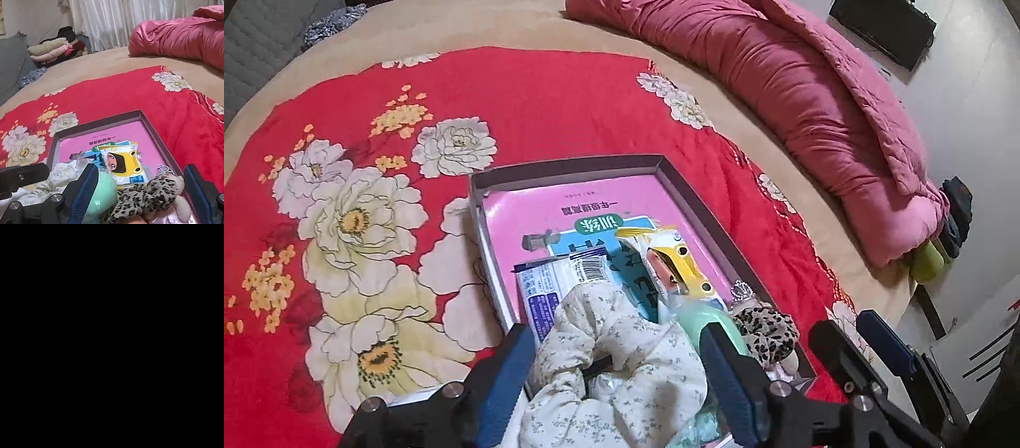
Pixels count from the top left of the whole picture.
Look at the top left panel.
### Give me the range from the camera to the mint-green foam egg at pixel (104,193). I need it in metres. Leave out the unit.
0.154

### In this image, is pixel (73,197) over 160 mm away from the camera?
no

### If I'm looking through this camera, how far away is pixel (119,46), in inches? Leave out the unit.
106.3

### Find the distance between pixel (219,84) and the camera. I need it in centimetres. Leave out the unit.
47.3

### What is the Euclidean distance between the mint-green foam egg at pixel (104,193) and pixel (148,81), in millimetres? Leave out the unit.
518

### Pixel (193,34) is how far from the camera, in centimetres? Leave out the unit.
67.4

